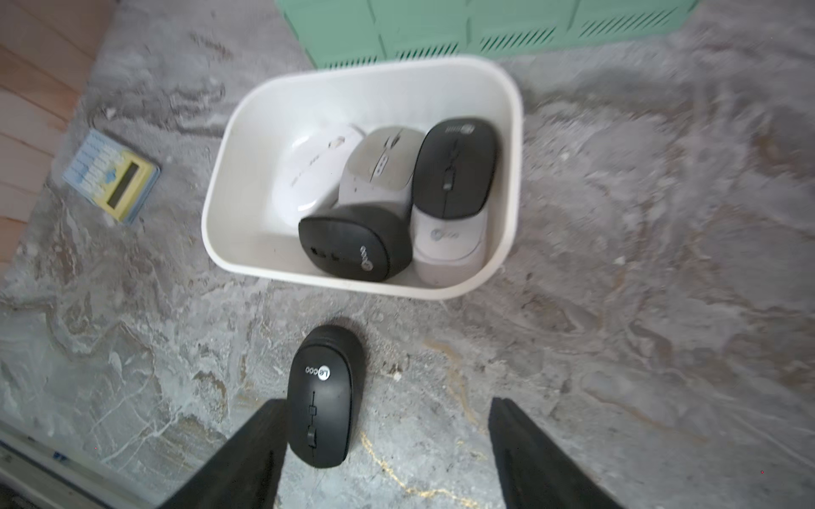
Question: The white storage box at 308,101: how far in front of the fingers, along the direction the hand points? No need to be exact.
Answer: Still 24 cm.

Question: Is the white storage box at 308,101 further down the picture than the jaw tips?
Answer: No.

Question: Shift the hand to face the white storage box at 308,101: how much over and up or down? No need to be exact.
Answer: Adjust 8 cm to the left and 9 cm up.

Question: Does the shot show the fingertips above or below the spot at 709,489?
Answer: In the shot, the fingertips are above the spot at 709,489.

